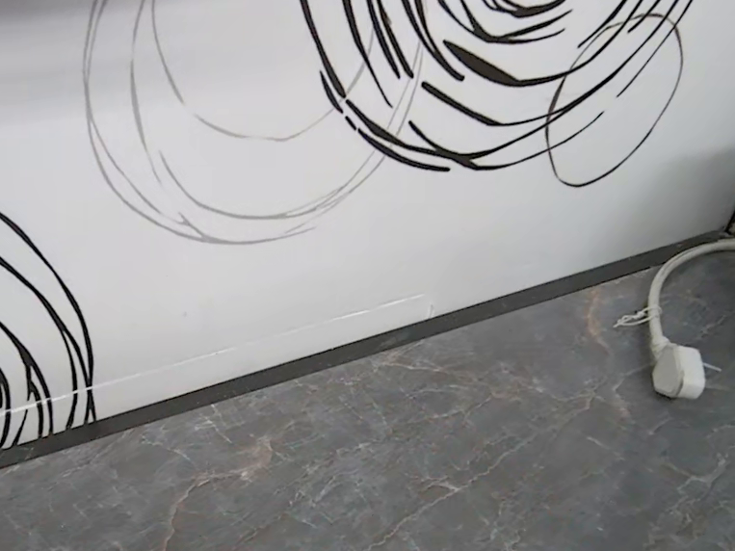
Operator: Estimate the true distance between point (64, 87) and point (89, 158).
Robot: about 3.6 cm
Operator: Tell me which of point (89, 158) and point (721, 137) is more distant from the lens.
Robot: point (721, 137)
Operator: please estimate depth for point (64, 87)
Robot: about 31.0 cm
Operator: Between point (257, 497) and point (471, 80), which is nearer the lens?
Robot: point (257, 497)
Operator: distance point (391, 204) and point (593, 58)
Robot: about 16.9 cm
